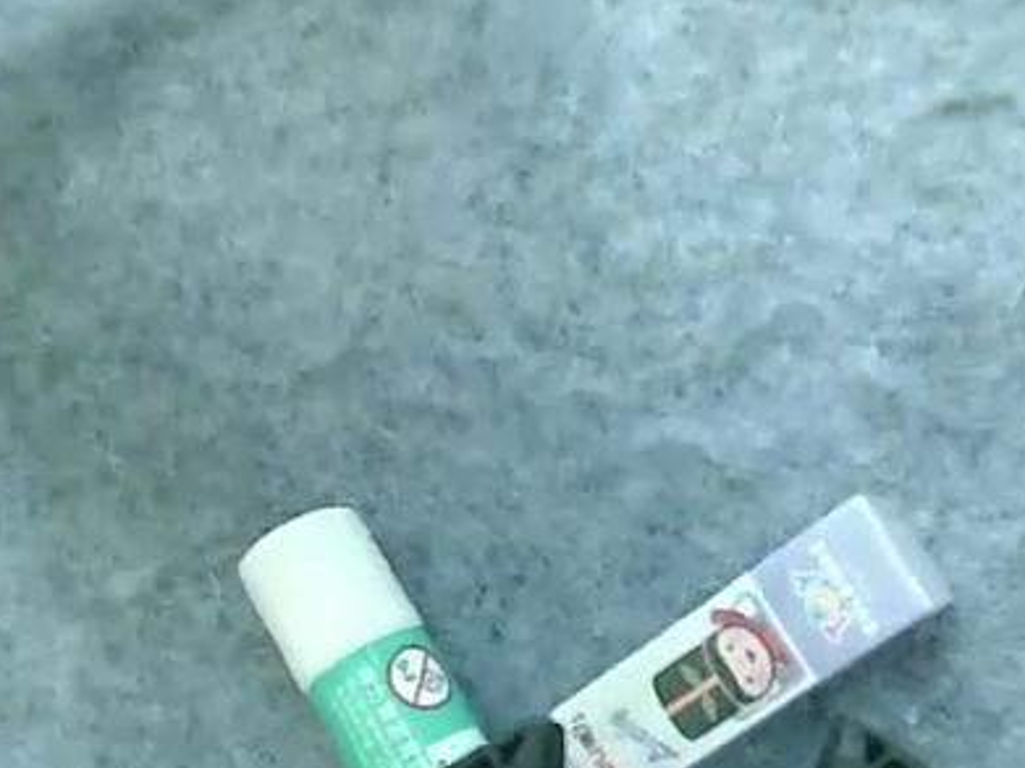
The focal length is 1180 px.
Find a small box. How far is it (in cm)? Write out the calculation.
Position in the image: (855, 580)
Edges: (693, 612), (762, 720)
Size in the image = √((762 - 693)² + (720 - 612)²) = 128 px
Physical size ≈ 1.6 cm
Depth = focal length × physical size / size in the image = 1180 × 1.6 / 128 = 14.8 cm
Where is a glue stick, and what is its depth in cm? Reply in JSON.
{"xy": [352, 640], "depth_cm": 16.7}
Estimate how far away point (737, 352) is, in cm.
16.0
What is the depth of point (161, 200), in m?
0.204
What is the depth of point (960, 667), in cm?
14.9
